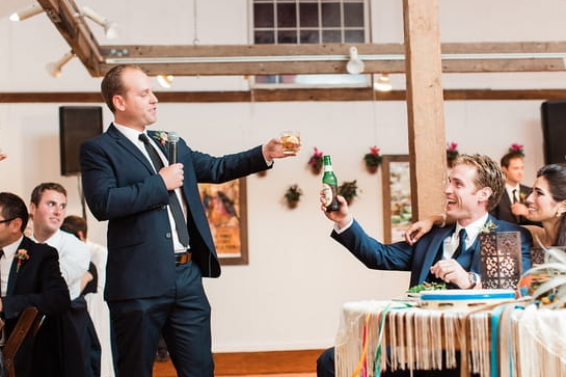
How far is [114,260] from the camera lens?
292cm

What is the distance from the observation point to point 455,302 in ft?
6.97

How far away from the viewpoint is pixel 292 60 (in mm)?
7048

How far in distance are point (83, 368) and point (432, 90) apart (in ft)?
6.95

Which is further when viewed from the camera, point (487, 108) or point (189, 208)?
point (487, 108)

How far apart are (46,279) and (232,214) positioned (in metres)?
4.61

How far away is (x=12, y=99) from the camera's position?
8452mm

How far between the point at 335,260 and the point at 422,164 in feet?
16.9

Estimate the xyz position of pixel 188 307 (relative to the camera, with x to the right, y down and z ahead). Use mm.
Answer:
(-340, 430, 2925)

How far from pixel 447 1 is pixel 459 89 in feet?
3.20

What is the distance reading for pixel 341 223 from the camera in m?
3.12

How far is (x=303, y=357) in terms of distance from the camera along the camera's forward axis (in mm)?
8393

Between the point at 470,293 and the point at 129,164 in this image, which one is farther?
the point at 129,164

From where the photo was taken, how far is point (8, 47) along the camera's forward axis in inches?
334

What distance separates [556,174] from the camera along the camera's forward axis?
313 centimetres

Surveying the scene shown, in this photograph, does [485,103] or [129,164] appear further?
[485,103]

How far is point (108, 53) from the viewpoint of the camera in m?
6.97

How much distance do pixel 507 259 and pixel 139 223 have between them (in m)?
1.29

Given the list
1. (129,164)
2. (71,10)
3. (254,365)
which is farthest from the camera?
(254,365)

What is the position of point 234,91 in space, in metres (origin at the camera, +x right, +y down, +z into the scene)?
(-0.52, -1.02, 8.60)

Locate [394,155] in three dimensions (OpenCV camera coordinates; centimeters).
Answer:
(119, -36, 867)

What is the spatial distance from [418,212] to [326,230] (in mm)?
5149

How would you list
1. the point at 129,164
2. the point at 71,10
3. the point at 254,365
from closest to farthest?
the point at 129,164 < the point at 71,10 < the point at 254,365
